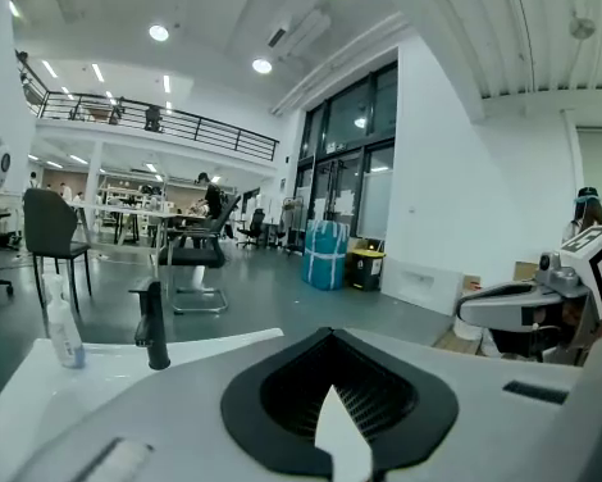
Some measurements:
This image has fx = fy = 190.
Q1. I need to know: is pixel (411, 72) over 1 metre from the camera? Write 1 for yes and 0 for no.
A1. 1

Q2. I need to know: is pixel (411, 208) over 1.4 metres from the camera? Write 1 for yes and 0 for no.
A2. 1

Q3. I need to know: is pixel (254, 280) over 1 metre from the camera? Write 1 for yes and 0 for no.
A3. 1

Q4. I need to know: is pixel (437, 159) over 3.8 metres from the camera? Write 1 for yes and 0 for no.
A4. 0

